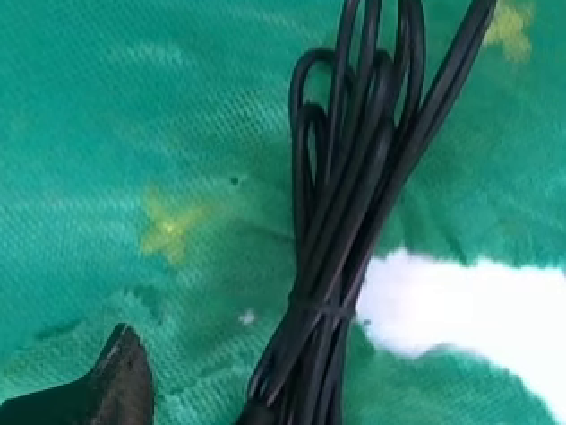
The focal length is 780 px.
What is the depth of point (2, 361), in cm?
14.1
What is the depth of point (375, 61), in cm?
14.4
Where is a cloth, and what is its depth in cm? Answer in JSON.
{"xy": [507, 329], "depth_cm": 15.8}
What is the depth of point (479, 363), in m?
0.158
